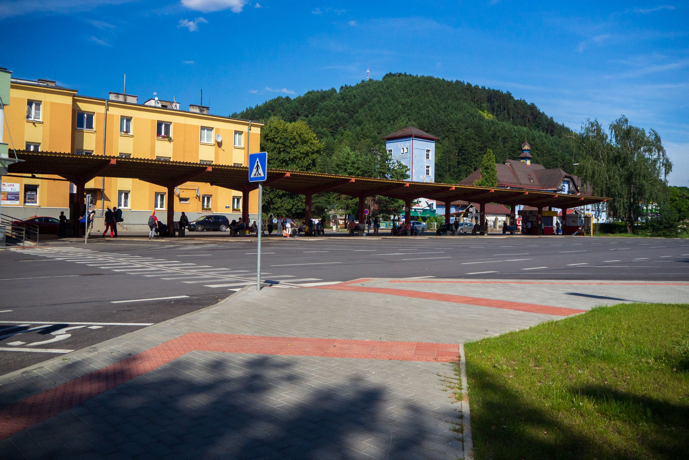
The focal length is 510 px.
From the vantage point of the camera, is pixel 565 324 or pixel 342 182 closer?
pixel 565 324

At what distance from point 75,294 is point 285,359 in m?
6.94

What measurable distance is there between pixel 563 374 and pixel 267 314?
4.70 metres

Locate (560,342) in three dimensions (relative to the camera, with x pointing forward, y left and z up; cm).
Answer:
(625, -263, -136)

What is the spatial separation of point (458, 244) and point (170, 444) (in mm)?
35183

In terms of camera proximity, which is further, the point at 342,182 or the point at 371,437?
the point at 342,182

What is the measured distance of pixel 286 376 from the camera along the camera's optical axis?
4.93 metres

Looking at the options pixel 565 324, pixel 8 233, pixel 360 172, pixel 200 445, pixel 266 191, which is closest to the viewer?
pixel 200 445

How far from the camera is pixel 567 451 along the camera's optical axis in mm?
3311

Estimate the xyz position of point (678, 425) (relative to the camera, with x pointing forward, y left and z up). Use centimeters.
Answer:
(368, -239, -140)

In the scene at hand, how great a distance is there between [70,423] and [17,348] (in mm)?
3093

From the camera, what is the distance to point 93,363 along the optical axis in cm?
528

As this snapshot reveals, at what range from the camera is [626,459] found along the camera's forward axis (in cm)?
321

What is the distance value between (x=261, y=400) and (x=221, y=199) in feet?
168

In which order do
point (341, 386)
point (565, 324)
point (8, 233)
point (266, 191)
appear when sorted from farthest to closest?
point (266, 191) → point (8, 233) → point (565, 324) → point (341, 386)

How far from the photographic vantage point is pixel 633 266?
20125 mm

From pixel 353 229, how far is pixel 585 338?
41866 mm

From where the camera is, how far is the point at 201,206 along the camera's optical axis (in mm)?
52469

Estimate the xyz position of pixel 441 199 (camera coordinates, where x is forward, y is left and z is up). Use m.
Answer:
(56.62, -10.73, 3.38)

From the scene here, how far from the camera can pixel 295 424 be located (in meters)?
3.78

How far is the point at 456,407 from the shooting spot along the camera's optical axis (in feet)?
13.6

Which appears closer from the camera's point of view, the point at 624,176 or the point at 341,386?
the point at 341,386

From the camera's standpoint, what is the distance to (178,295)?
10578 mm
